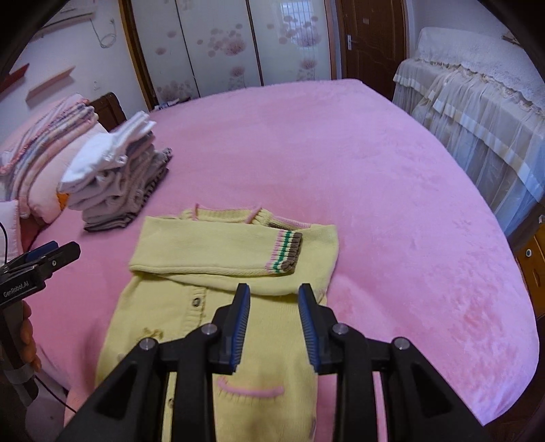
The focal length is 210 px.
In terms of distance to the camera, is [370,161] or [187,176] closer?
[370,161]

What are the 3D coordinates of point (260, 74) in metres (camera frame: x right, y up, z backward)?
(-0.130, 1.602, -1.620)

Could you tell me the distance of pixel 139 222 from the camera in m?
0.400

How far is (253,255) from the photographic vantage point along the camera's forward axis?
11.03 inches

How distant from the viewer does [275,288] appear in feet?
0.815

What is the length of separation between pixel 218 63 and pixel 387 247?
2277 mm

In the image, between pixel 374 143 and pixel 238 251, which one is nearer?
pixel 238 251

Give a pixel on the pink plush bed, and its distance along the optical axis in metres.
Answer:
[392, 190], 0.336 metres

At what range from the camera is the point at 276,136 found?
0.539 metres

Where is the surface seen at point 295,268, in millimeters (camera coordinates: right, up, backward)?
(28, -42, -264)

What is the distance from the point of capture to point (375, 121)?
546mm

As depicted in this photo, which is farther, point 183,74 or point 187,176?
point 183,74

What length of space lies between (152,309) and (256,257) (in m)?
0.173

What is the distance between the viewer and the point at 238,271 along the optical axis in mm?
264

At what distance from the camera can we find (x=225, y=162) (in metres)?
0.485

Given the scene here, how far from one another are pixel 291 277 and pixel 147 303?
217mm

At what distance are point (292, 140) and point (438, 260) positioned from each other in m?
0.439

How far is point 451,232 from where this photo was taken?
259 millimetres
